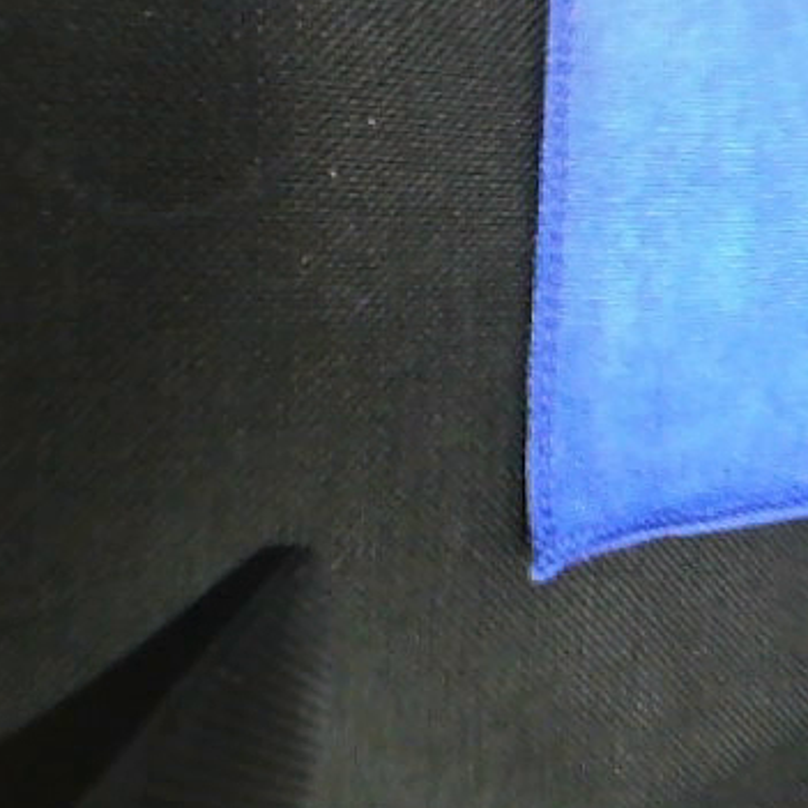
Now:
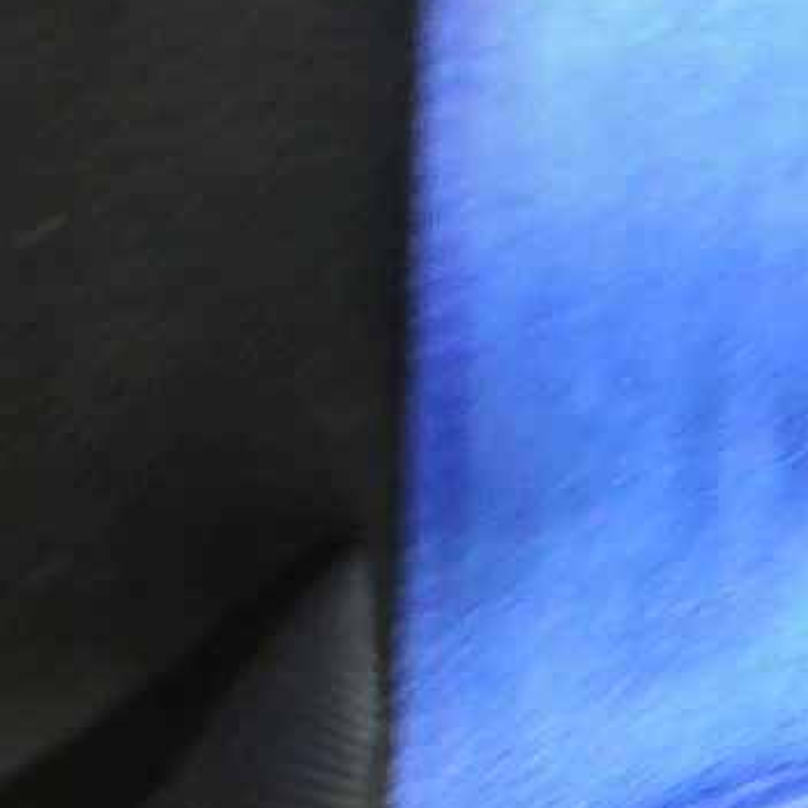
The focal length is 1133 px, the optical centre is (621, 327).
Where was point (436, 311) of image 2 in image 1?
[542, 187]
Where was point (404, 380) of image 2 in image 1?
[526, 223]
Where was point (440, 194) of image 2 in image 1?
[546, 125]
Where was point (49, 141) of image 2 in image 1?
[378, 83]
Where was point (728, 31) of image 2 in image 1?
[686, 52]
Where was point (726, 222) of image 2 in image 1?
[688, 154]
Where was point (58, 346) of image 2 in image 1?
[373, 184]
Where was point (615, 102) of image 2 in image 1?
[631, 84]
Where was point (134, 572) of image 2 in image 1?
[397, 309]
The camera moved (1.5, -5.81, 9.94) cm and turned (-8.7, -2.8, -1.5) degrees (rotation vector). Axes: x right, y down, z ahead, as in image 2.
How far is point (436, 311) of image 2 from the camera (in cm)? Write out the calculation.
In image 1: (542, 187)
Lens distortion: small
With the camera's turn undone = (542, 187) rotated by (8.7, 2.8, 1.5) degrees = (602, 7)
Parallax in y = 7 − 311 = -304 px
Pixels from centre = 7 − 327 = -320 px
Depth = (focal length × move down − pixels from centre × move ahead) ÷ parallax = (1133 × (-5.81) − (-320) × 9.94) ÷ (-304) = (-6582.73 − (-3180.8)) ÷ (-304) = -3401.93 ÷ (-304) = 11.2 cm
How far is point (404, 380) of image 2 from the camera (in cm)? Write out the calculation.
In image 1: (526, 223)
Lens distortion: small
With the camera's turn undone = (526, 223) rotated by (8.7, 2.8, 1.5) degrees = (585, 44)
Parallax in y = 44 − 380 = -336 px
Pixels from centre = 44 − 327 = -283 px
Depth = (focal length × move down − pixels from centre × move ahead) ÷ parallax = (1133 × (-5.81) − (-283) × 9.94) ÷ (-336) = (-6582.73 − (-2813.02)) ÷ (-336) = -3769.71 ÷ (-336) = 11.2 cm
